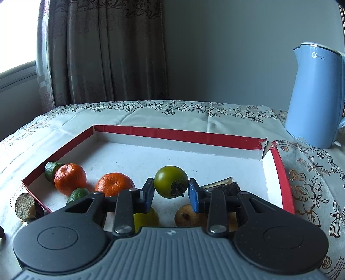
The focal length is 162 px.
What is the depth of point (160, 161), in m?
0.235
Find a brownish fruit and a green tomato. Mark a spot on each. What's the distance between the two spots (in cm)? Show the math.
Brownish fruit: pixel (186, 216), depth ≈ 12.8 cm
Green tomato: pixel (171, 181), depth ≈ 12.9 cm
Gap across the image ≈ 3.4 cm
Depth gap = 12.9 - 12.8 = 0.1 cm
Total distance = sqrt(gap across the image^2 + depth gap^2) = sqrt(3.4^2 + 0.1^2) = 3.4 cm
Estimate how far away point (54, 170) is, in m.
0.177
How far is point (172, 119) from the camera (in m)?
0.382
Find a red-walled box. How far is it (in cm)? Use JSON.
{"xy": [178, 136], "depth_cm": 25.0}
